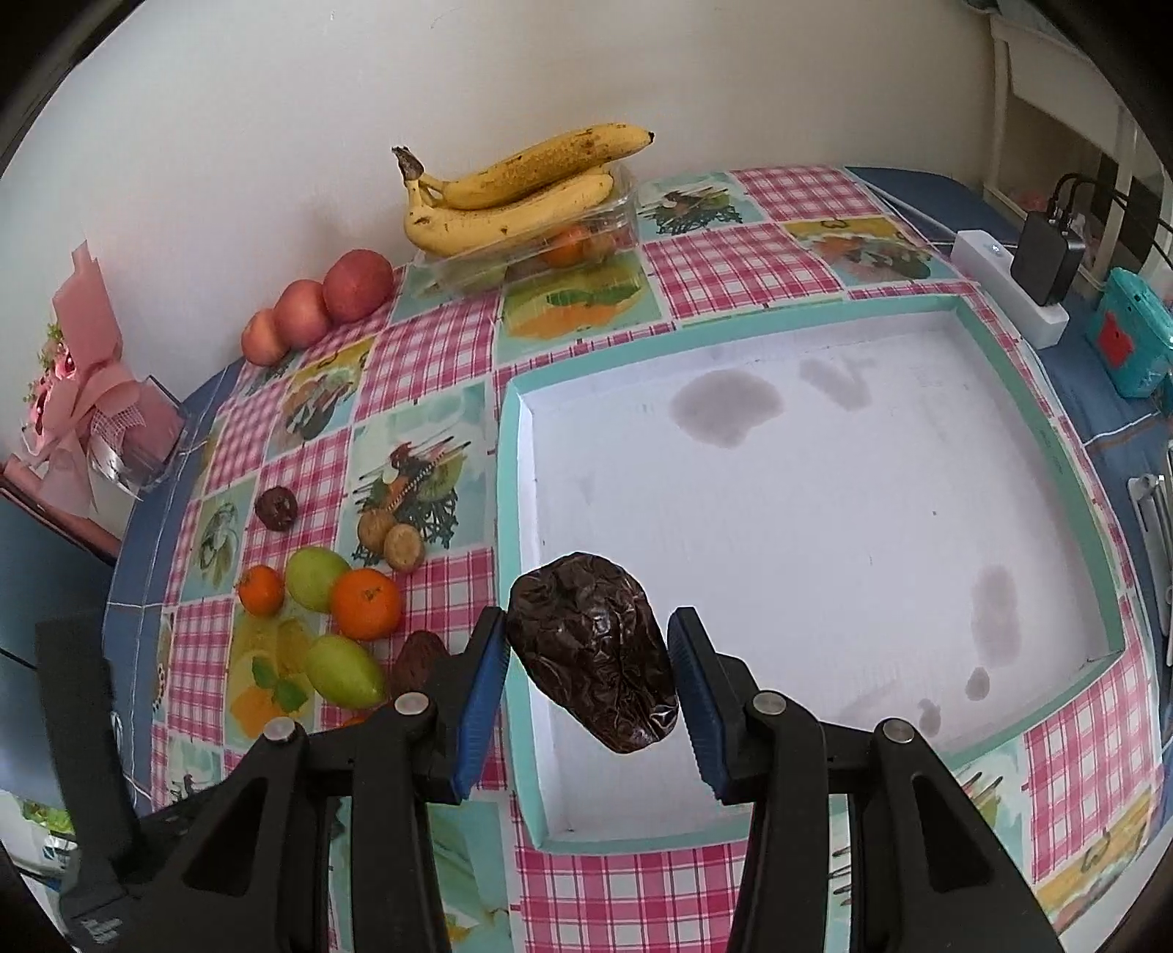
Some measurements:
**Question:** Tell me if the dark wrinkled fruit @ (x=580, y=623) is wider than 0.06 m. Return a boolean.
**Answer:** False

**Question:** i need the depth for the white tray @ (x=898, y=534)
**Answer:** 17 cm.

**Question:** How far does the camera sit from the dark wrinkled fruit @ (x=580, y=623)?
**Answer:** 10 cm.

